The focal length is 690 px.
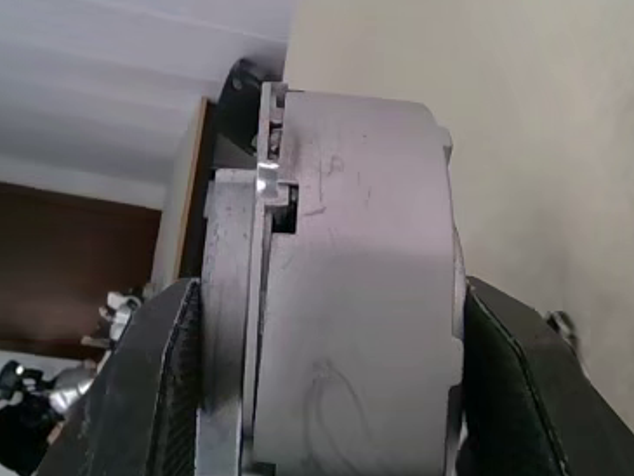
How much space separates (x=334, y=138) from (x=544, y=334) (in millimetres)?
37

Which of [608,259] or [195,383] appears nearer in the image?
[195,383]

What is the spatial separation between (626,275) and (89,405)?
170 mm

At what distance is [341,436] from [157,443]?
0.023 metres

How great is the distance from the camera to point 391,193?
0.295 ft

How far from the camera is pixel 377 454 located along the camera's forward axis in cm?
8.1

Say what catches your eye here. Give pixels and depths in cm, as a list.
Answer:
- brighter silvery toothed lid (355, 304): 8.4 cm

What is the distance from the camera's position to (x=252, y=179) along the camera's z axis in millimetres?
103

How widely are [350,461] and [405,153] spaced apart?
0.131 ft

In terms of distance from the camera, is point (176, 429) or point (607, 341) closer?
point (176, 429)

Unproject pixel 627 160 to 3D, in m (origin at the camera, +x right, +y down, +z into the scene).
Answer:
(0.089, -0.023, 0.206)

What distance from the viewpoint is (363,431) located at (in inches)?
3.21

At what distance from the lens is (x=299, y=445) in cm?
8.1

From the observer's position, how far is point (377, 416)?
82mm

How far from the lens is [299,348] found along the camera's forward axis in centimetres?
8.2

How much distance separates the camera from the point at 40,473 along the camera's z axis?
0.067 metres

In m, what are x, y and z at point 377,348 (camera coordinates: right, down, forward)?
(0.007, 0.013, 0.083)
